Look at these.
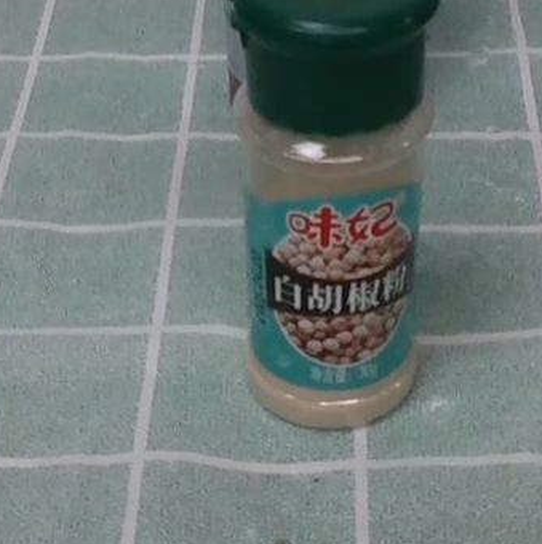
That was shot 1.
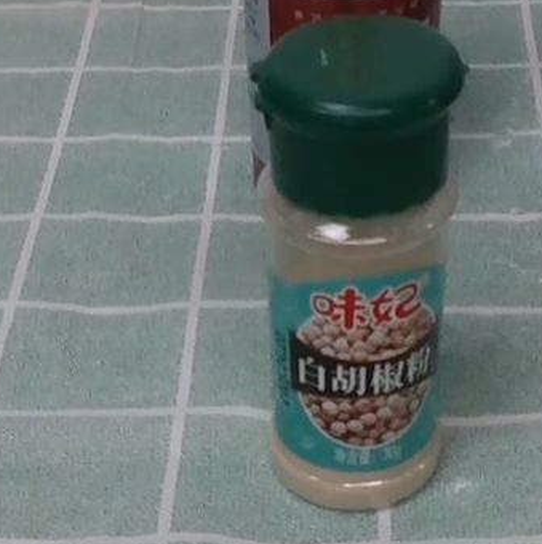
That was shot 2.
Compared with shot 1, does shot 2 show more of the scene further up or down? up
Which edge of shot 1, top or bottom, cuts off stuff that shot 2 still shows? top
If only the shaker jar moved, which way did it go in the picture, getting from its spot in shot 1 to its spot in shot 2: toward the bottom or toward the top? toward the bottom
